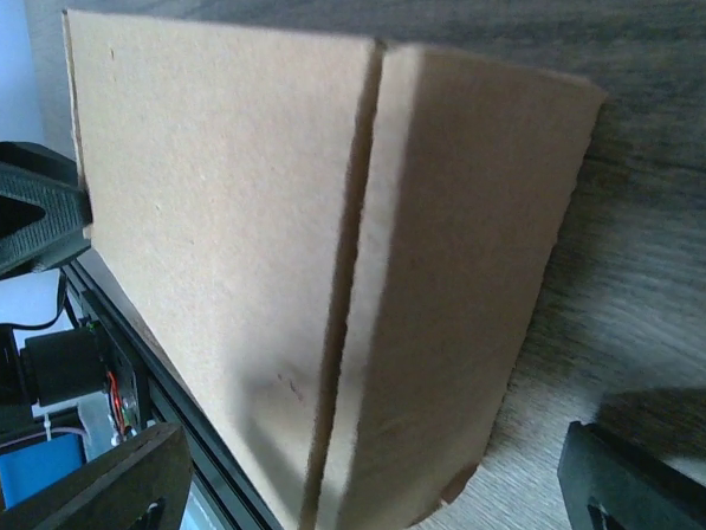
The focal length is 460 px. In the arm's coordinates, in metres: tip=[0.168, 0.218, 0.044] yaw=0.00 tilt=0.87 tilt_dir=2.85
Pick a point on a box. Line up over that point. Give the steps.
Box: pixel (329, 212)
Where the gripper would land: (375, 450)
Offset right in the image ≈ 0.011 m (measured parallel to the ground, though from here the point appears left of the landing spot)
Offset up in the image ≈ 0.050 m
Image right, in the arm's axes = (cos(yaw), sin(yaw)) = (cos(0.00), sin(0.00)) = (1.000, 0.000)
Image up, in the arm's axes = (-sin(yaw), cos(yaw)) = (0.000, 1.000)
Move = offset right · image right + offset up · image up = 0.011 · (1.000, 0.000) + 0.050 · (0.000, 1.000) = (0.011, 0.050) m
New position = tip + move = (0.168, 0.218) + (0.011, 0.050) = (0.179, 0.268) m
Distance to move = √(0.011² + 0.050²) = 0.051 m
Lined up already (within 0.02 m)? 0.051 ≥ 0.02, so no
